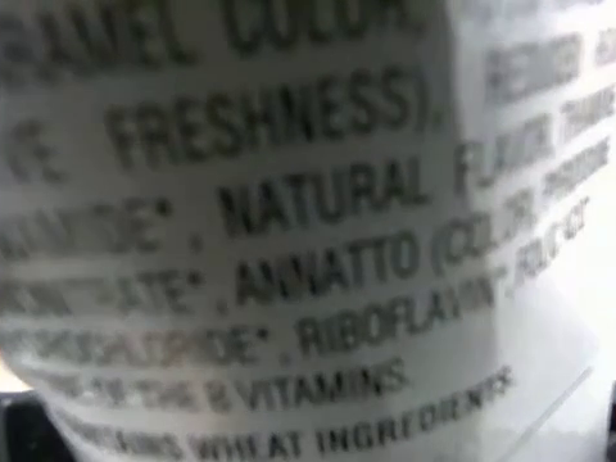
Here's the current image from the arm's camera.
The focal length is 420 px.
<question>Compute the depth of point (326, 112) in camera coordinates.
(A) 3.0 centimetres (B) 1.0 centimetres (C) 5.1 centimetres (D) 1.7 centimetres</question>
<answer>C</answer>
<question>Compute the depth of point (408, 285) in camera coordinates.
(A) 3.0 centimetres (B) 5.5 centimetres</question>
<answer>B</answer>
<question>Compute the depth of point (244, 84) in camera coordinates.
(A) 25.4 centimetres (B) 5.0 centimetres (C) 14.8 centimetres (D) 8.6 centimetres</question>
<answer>B</answer>
